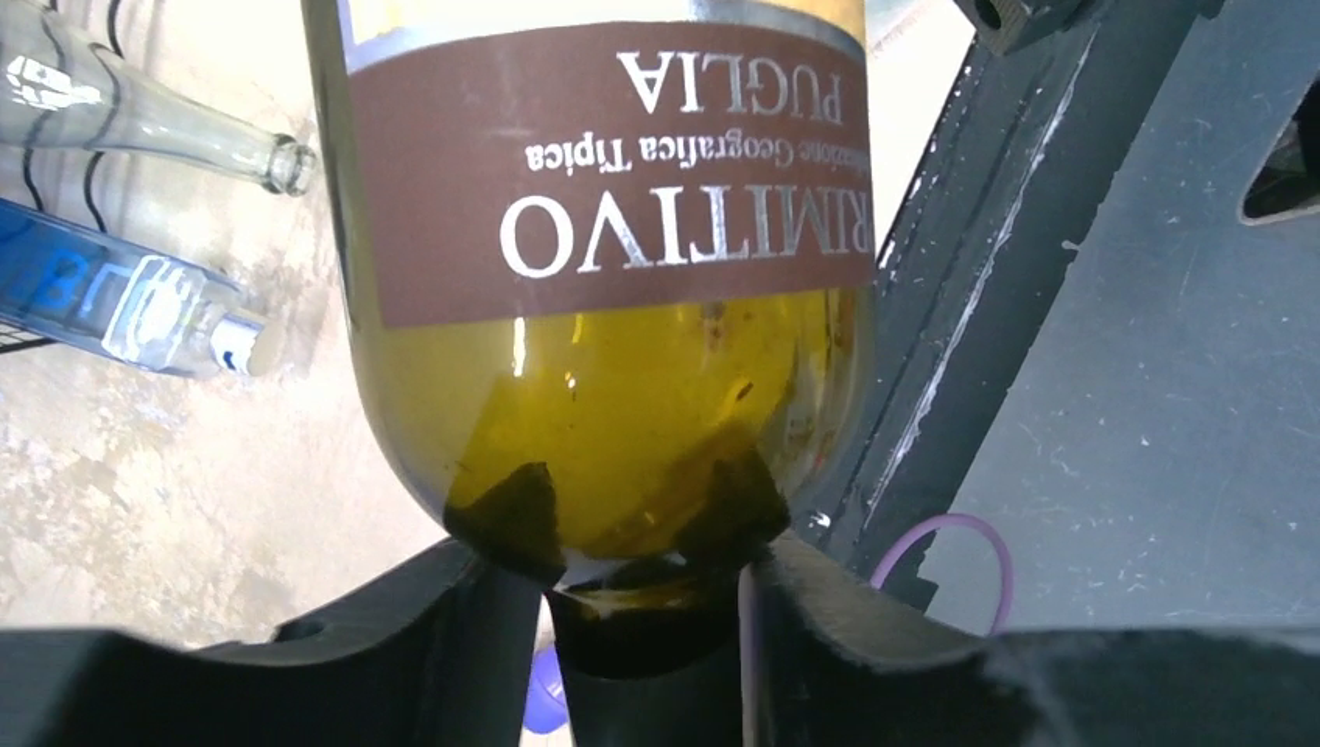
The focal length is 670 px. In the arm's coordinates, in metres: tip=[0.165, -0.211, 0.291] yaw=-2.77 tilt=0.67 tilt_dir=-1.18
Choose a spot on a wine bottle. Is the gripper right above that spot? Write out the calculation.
Wine bottle: at (598, 156)
Spot straight below the gripper: (634, 489)
Gap right in the picture ~ -0.001 m
Gap up in the picture ~ 0.061 m
Picture right, in the arm's axes = (cos(yaw), sin(yaw)) = (cos(-2.77), sin(-2.77)) = (-0.932, -0.363)
Picture up, in the arm's axes = (-sin(yaw), cos(yaw)) = (0.363, -0.932)
Move = gap right * picture right + gap up * picture up = -0.001 * (-0.932, -0.363) + 0.061 * (0.363, -0.932) = (0.023, -0.056) m
New position = tip + move = (0.165, -0.211) + (0.023, -0.056) = (0.188, -0.267) m
Length of the move = sqrt(0.023**2 + (-0.056)**2) = 0.061 m
Lined up (within 0.02 m)? 0.061 >= 0.02, so no
